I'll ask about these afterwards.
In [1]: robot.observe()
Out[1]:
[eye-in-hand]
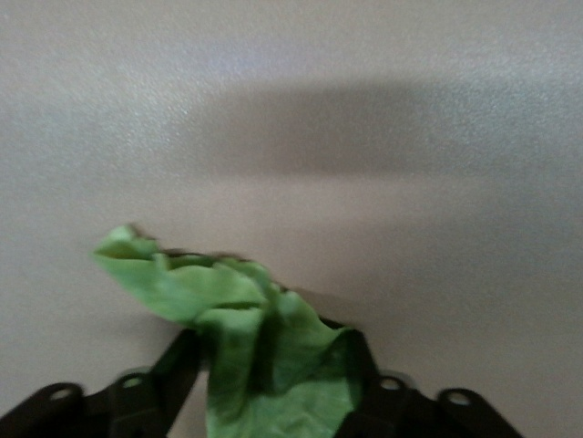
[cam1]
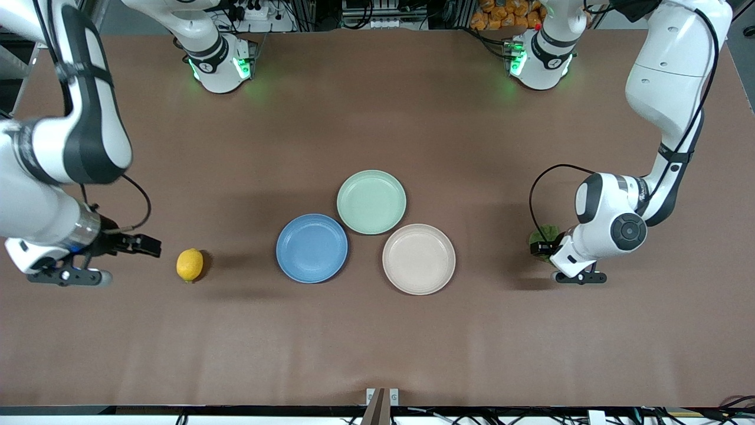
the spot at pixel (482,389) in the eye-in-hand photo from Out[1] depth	15.9 centimeters
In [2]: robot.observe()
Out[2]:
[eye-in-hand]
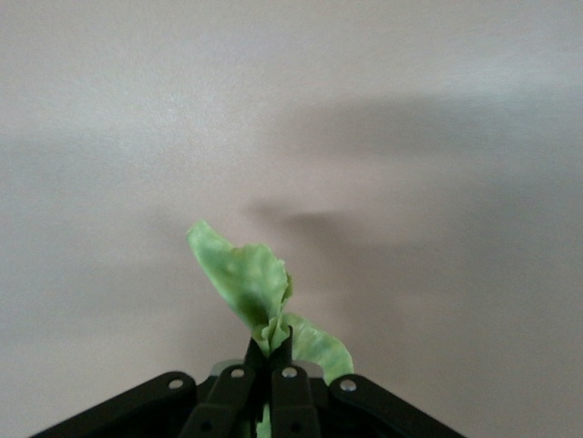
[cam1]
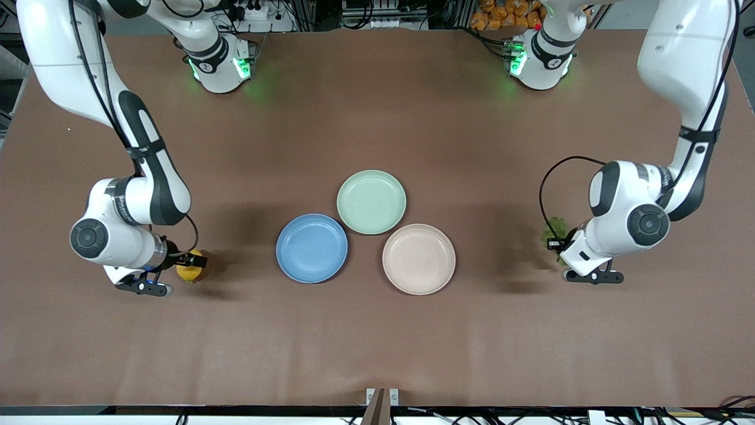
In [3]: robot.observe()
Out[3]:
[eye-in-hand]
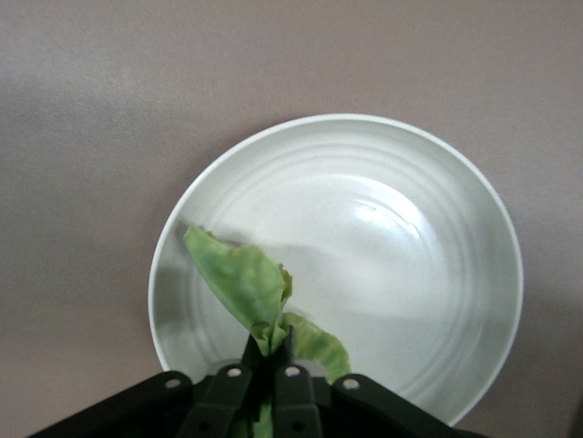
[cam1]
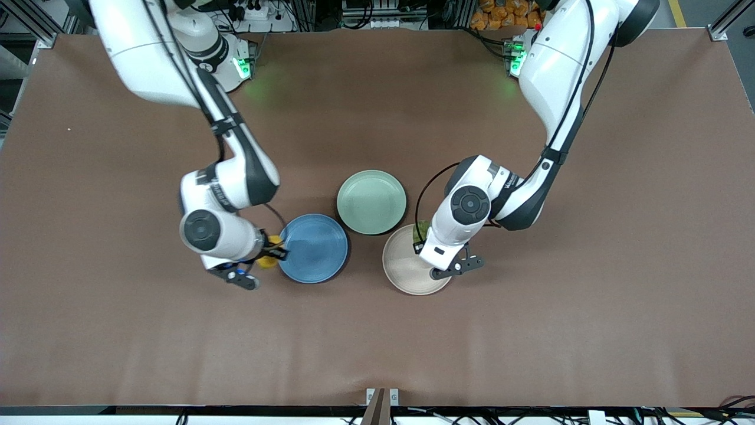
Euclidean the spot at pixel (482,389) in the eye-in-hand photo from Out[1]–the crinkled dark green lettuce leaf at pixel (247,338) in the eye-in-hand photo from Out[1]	11.1 centimeters
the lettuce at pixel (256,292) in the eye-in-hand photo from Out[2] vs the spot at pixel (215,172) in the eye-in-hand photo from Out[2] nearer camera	the lettuce at pixel (256,292) in the eye-in-hand photo from Out[2]
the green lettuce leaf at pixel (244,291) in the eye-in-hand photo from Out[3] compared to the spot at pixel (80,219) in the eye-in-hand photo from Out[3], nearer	the green lettuce leaf at pixel (244,291) in the eye-in-hand photo from Out[3]
